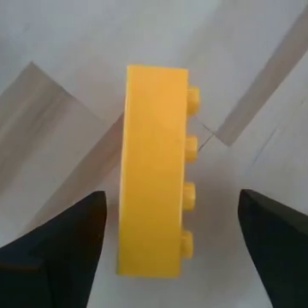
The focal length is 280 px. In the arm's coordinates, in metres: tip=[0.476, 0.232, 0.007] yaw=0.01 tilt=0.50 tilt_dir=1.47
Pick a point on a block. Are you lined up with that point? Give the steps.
Block: at (156, 172)
Going straight down, the gripper lands at: (172, 202)
Gap right in the picture ≈ -0.009 m
Gap up in the picture ≈ 0.009 m
Picture right, in the arm's axes = (cos(yaw), sin(yaw)) = (cos(0.01), sin(0.01)) = (1.000, 0.010)
Picture up, in the arm's axes = (-sin(yaw), cos(yaw)) = (-0.010, 1.000)
Move = gap right * picture right + gap up * picture up = -0.009 * (1.000, 0.010) + 0.009 * (-0.010, 1.000) = (-0.009, 0.009) m
New position = tip + move = (0.476, 0.232) + (-0.009, 0.009) = (0.467, 0.241) m
Distance to move = sqrt((-0.009)^2 + 0.009^2) = 0.013 m
Lined up (within 0.02 m)? 0.013 < 0.02, so yes
